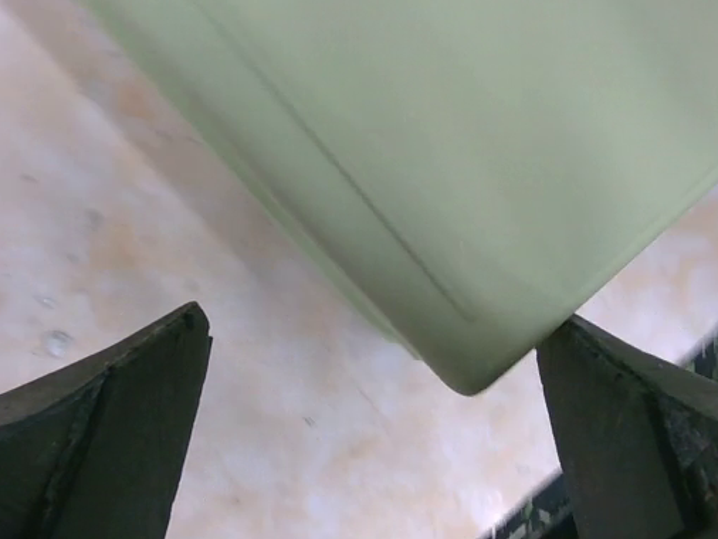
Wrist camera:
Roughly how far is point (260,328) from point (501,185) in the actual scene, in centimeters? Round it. Approximately 11 cm
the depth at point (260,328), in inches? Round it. Approximately 8 in
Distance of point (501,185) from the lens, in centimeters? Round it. Approximately 11 cm
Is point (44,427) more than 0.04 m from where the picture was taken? Yes
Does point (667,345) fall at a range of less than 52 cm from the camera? Yes
